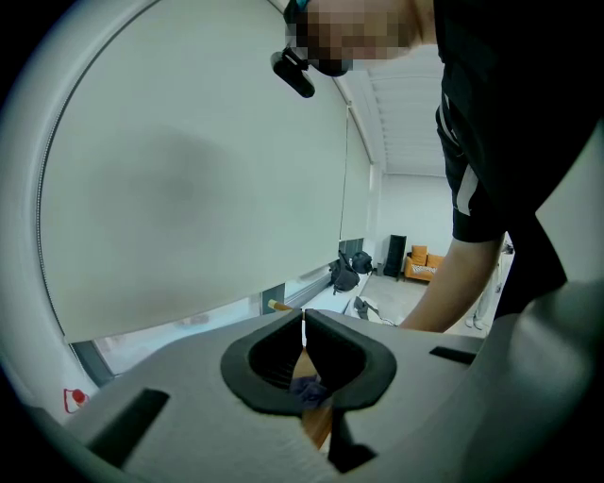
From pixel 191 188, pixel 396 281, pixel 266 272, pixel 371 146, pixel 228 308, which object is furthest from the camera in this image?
pixel 396 281

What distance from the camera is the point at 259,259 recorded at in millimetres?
588

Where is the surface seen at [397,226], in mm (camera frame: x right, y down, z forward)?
(2317, -332, 3079)

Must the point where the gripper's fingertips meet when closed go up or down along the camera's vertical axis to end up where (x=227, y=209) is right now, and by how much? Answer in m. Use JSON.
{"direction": "up", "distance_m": 0.158}

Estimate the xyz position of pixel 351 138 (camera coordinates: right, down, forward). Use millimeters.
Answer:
(599, -1251, 1469)

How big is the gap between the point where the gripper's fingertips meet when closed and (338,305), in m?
1.31

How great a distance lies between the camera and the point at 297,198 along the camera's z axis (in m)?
0.76

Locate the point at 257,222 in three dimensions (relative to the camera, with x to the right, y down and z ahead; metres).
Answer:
(-0.183, -0.074, 0.559)

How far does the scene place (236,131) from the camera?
1.349 feet

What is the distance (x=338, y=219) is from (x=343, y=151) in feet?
2.29

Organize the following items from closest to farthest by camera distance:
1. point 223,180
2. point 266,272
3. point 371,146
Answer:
point 223,180
point 266,272
point 371,146

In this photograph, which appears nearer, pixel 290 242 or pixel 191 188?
pixel 191 188

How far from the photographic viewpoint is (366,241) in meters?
2.86

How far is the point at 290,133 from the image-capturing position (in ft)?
2.08

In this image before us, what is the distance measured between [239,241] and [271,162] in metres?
0.37

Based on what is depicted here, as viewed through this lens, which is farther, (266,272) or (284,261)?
(284,261)

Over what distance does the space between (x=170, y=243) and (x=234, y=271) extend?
0.787 ft

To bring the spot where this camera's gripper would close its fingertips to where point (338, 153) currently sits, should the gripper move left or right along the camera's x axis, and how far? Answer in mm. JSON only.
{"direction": "right", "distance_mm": 321}

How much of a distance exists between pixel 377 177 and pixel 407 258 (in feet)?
6.30

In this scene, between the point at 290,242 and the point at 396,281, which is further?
the point at 396,281

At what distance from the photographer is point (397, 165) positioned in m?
2.84

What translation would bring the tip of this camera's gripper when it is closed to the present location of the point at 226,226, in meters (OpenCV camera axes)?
(-0.265, -0.100, 0.342)

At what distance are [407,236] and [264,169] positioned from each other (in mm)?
3634

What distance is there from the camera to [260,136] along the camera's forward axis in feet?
1.64

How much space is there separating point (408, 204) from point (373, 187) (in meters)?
1.10

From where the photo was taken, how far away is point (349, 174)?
1.46 m

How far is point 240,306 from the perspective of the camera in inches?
35.50
